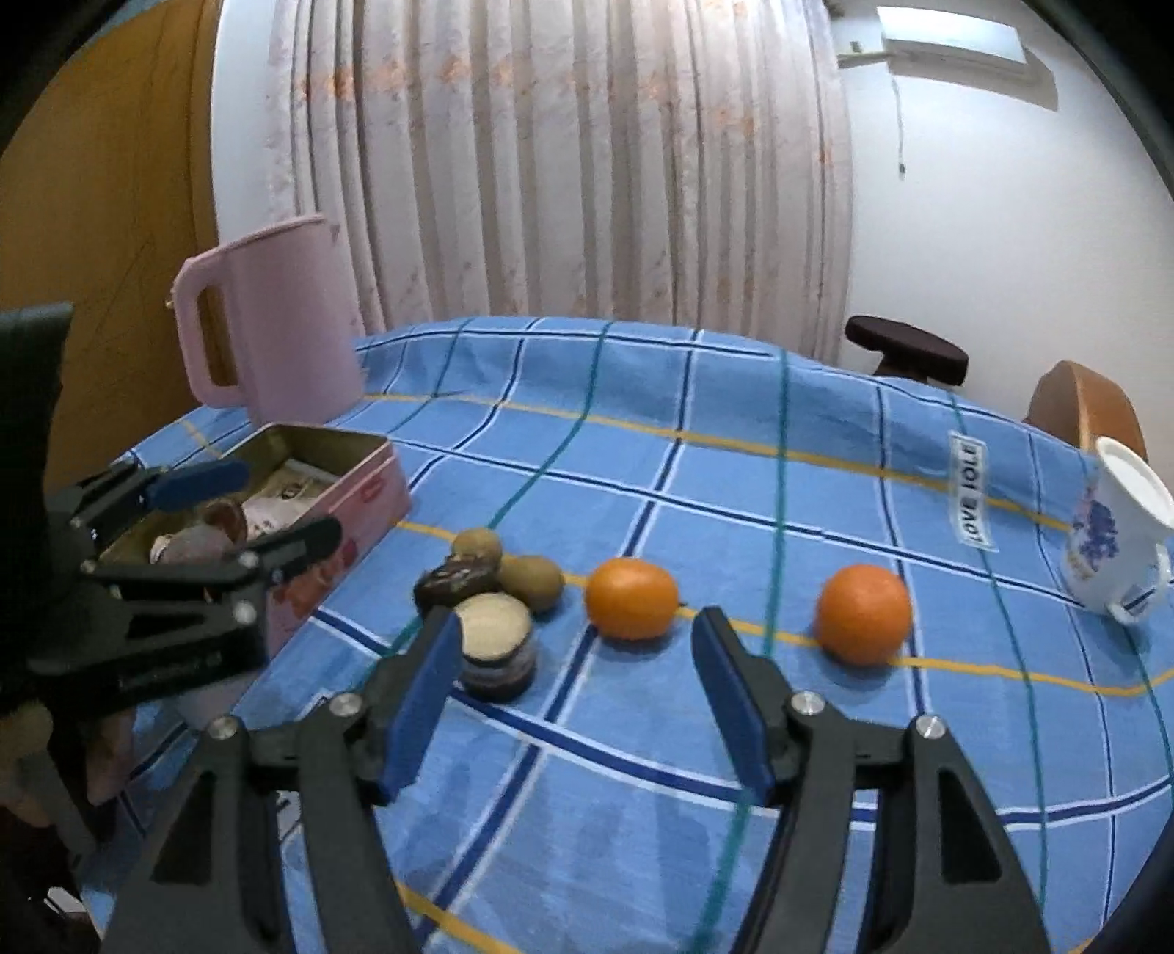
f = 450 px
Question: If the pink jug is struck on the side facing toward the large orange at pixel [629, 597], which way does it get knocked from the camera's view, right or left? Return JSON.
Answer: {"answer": "left"}

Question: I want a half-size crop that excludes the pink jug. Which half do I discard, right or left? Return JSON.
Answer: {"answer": "left"}

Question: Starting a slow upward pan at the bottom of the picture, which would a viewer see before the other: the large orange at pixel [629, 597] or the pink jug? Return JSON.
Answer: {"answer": "the large orange"}

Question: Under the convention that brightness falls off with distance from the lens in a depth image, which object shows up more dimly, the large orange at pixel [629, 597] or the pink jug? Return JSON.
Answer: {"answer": "the pink jug"}

